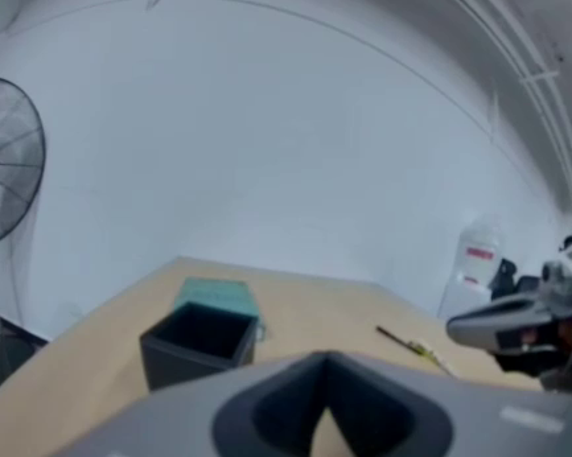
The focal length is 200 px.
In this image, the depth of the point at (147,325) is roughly twelve inches.
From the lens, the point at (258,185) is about thirty-four inches away.
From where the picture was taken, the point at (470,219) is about forty-two inches away.
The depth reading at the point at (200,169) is thirty-three inches.
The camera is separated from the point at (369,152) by thirty-seven inches.
